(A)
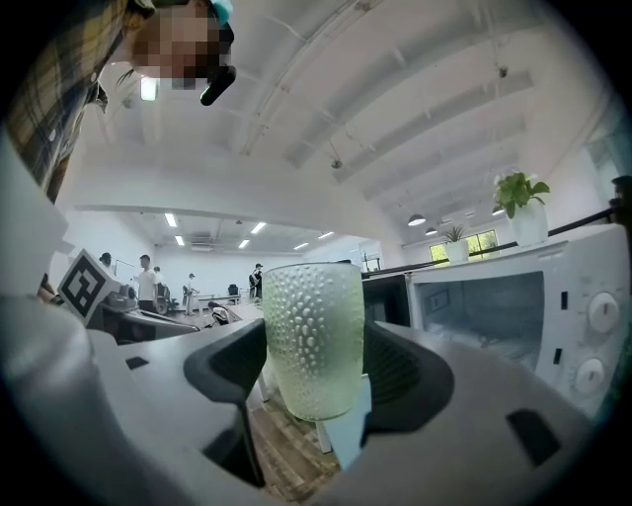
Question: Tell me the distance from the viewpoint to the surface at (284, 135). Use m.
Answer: 2.4 meters

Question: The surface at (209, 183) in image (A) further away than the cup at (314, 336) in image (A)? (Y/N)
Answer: Y

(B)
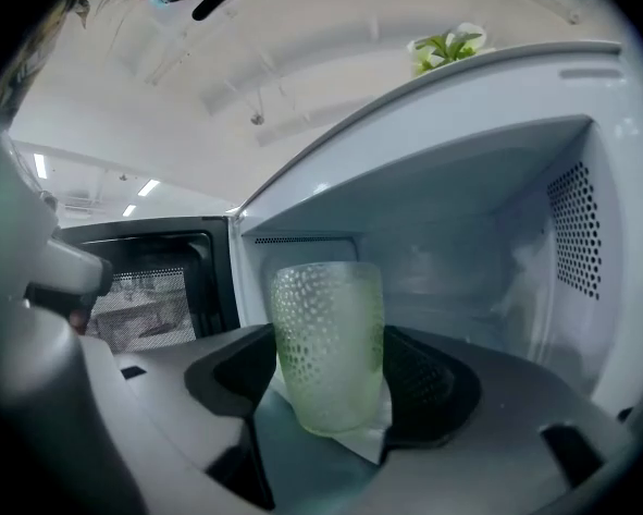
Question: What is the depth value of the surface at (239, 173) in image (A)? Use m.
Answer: 2.4 meters

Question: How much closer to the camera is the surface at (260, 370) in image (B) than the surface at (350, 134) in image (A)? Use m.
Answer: 2.4 meters

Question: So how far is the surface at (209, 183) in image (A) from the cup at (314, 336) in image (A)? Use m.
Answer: 3.0 meters

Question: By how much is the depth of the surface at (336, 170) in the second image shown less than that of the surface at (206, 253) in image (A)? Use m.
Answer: 4.9 meters

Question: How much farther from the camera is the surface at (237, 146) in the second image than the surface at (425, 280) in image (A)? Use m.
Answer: 2.5 meters

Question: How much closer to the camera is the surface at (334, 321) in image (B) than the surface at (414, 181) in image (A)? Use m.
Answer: 3.6 meters

